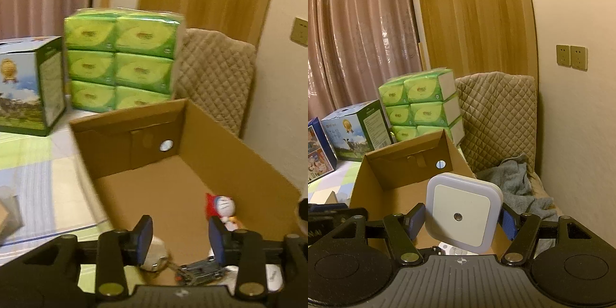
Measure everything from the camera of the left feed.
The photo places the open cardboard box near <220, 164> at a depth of 38 cm.
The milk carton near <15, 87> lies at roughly 43 cm from the camera.
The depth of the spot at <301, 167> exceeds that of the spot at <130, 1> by 12 cm.
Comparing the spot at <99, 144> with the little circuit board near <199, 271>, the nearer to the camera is the little circuit board near <199, 271>.
